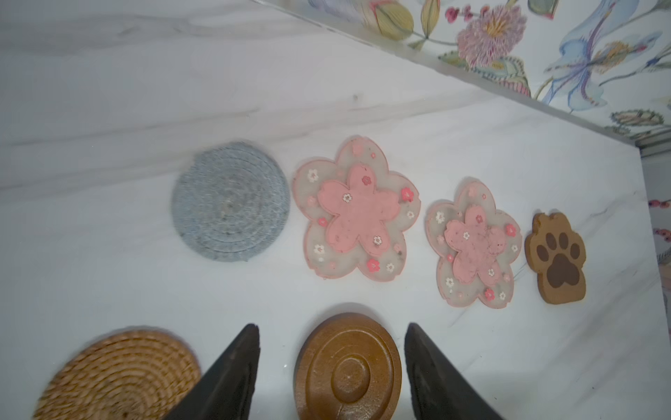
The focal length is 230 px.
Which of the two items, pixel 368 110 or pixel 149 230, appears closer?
pixel 149 230

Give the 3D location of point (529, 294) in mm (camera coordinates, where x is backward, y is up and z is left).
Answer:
(-321, -115, -269)

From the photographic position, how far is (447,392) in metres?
0.062

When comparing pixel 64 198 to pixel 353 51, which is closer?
pixel 64 198

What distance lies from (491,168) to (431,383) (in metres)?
0.348

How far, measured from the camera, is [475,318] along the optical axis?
28.9 centimetres

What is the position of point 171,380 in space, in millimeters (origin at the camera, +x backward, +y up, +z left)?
(-191, -134, 131)

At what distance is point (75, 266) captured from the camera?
0.618 ft

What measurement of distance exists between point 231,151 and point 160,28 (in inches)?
5.43

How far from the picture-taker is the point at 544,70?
0.385 meters

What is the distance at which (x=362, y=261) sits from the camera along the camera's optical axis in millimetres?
258

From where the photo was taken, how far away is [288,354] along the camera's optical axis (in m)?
0.221

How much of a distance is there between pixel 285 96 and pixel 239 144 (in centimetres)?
7.5

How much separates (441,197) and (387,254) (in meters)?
0.104

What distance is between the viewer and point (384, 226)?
0.271m

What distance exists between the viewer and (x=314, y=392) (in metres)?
0.215

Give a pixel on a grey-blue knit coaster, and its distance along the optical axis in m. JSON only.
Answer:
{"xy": [231, 201], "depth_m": 0.225}
